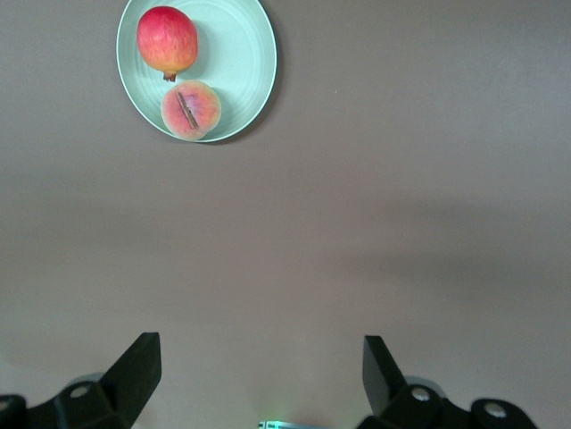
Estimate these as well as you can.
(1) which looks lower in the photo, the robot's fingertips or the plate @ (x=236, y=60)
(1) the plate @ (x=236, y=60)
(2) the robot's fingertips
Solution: 2
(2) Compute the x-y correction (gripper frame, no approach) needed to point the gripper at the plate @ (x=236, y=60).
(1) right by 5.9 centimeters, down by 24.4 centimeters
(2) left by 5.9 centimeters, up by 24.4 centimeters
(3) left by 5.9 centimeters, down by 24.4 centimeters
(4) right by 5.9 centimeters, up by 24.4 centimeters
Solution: 2
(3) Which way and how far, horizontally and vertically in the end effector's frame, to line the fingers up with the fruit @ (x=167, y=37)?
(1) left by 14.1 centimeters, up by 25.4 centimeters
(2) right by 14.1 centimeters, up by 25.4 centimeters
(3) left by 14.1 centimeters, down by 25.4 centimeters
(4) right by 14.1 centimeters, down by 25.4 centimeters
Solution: 1
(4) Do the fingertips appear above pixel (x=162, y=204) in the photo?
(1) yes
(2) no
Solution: 2
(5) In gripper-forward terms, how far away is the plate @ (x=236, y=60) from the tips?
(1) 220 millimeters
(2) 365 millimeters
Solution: 2
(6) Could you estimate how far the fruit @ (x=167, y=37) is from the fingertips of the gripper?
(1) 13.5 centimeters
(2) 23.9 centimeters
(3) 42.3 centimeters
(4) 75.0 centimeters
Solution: 3
